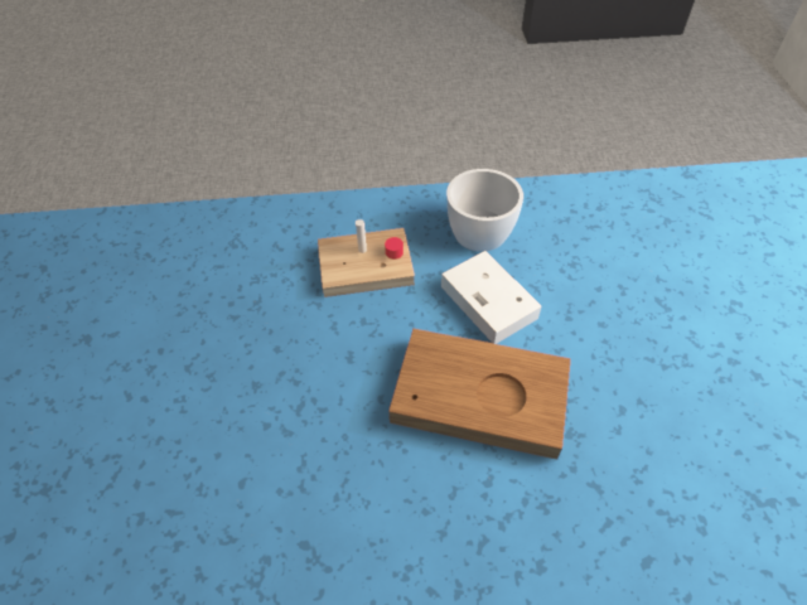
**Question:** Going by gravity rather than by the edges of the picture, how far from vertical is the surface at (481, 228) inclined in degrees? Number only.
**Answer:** 4

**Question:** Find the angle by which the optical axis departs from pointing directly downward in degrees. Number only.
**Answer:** 38

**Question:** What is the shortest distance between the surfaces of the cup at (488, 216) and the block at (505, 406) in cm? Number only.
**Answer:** 12.7

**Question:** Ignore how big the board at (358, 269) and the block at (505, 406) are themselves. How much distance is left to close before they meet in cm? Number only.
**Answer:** 7.2

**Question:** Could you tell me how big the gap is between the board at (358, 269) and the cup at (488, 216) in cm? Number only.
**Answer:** 5.2

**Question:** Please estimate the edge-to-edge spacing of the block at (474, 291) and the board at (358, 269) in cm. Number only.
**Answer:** 2.9

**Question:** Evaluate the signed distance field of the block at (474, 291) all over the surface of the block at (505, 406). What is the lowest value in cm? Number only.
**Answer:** 1.4

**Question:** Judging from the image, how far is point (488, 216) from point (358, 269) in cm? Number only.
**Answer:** 17.2

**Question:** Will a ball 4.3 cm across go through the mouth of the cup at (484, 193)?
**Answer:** yes

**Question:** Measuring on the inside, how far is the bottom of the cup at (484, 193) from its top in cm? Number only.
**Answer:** 5.2

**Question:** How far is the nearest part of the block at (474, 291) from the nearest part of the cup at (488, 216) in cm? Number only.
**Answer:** 1.2

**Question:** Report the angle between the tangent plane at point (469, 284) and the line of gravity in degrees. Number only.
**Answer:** 90

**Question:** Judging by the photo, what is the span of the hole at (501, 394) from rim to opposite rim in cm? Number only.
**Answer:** 4.5

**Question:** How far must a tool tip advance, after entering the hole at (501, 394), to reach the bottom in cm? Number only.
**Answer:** 0.7

